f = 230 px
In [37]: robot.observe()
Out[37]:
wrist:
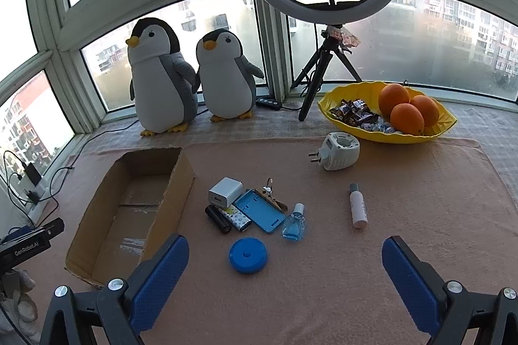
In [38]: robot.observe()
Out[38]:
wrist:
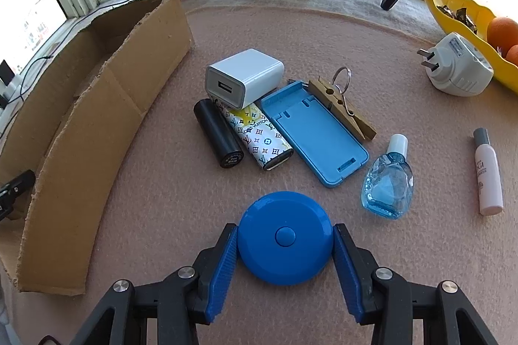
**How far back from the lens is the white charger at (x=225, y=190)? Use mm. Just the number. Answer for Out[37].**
329

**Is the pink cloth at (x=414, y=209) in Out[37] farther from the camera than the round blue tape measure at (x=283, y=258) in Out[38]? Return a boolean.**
True

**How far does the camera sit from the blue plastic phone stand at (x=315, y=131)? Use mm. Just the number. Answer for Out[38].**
146

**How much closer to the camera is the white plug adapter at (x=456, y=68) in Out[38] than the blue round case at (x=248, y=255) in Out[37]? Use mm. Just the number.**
136

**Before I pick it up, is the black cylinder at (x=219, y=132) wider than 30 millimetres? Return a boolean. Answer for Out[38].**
False

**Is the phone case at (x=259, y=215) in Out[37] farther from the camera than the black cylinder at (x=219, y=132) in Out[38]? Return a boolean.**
True

